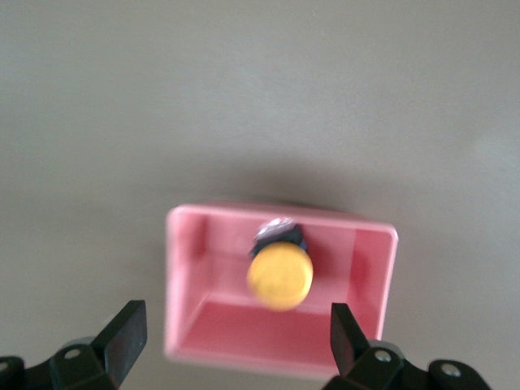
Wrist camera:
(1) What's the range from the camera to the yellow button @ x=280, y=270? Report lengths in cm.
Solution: approx. 19.4cm
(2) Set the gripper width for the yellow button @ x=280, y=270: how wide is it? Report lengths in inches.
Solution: approx. 1.6in
